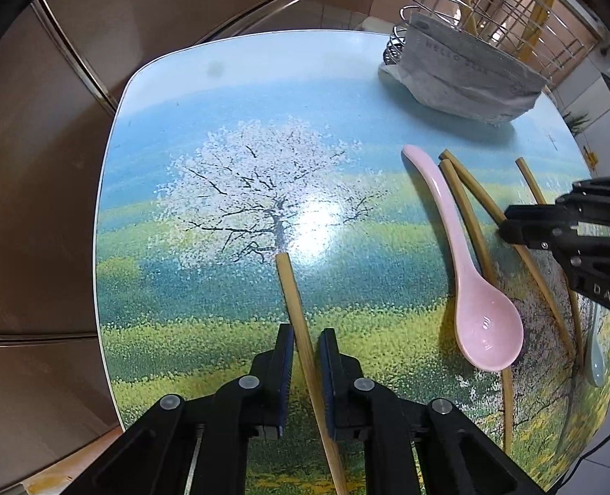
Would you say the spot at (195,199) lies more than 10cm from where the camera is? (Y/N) Y
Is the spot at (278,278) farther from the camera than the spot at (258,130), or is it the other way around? the spot at (258,130)
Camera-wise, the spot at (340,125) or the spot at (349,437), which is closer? the spot at (349,437)
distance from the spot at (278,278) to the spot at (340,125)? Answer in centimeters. 10.9cm
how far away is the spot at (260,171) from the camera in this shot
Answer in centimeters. 14.7cm
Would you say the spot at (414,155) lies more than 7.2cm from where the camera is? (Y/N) Y
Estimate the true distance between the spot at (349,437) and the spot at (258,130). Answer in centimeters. 16.9cm
